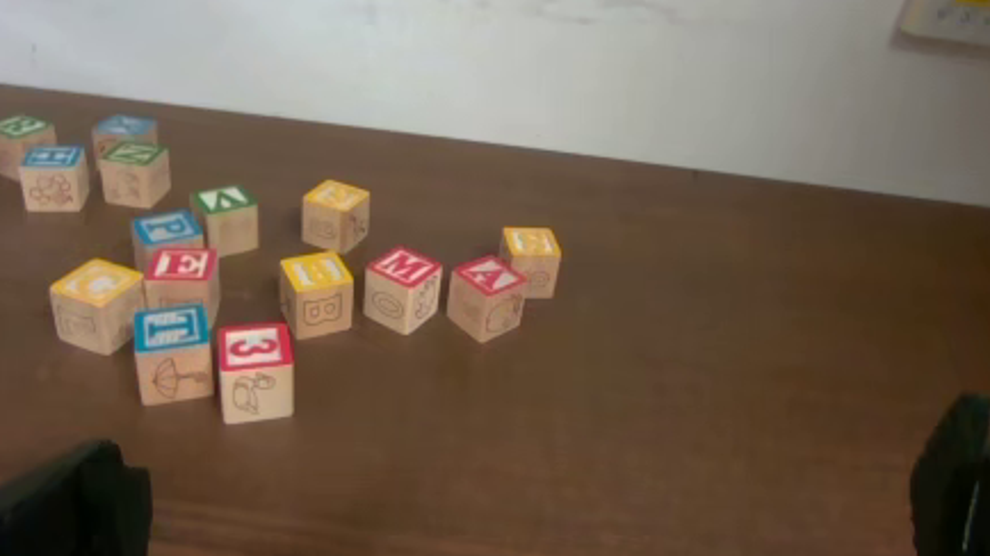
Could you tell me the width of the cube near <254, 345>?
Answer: 1.2 inches
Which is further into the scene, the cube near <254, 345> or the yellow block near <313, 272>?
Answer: The yellow block
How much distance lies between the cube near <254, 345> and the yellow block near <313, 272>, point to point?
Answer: 2.5 inches
